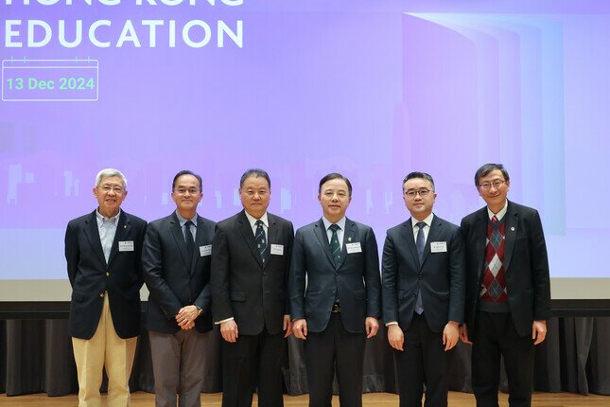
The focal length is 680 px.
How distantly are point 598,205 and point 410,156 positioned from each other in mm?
1143

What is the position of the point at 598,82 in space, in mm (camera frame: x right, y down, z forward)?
(1751, -721, 3969)

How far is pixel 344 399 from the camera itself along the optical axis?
10.4 feet

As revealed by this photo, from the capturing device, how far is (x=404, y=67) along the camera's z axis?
4.02 metres

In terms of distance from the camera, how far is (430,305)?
308 cm

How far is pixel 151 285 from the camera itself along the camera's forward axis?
3182mm

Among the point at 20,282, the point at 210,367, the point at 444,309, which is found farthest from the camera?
the point at 210,367

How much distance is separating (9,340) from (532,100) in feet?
13.0

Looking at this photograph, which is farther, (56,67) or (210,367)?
(210,367)

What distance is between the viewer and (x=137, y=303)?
3.32 metres

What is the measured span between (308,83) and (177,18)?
864 millimetres

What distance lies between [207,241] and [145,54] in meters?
1.38

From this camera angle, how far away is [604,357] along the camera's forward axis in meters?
4.90

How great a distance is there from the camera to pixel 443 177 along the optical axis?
13.0 ft

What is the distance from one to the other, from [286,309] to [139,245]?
793 mm

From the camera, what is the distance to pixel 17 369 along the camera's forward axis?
5029mm

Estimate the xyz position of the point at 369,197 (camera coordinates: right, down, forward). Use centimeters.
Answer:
(38, -4, 397)

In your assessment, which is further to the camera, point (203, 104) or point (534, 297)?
point (203, 104)

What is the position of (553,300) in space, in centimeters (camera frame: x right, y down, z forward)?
(145, 56, 387)

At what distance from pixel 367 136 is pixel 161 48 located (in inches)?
52.0

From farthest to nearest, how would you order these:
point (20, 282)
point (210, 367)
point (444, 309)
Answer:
point (210, 367) → point (20, 282) → point (444, 309)

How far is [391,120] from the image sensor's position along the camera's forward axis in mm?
4003

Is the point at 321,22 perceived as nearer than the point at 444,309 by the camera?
No
